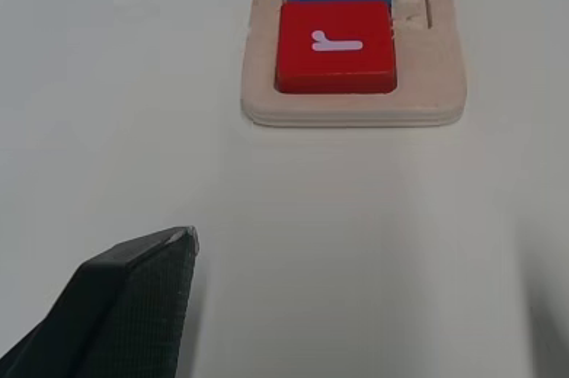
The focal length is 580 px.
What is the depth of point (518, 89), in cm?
15.9
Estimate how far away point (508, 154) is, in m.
0.146
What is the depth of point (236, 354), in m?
0.117
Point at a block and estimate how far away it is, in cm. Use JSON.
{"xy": [335, 44], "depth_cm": 15.5}
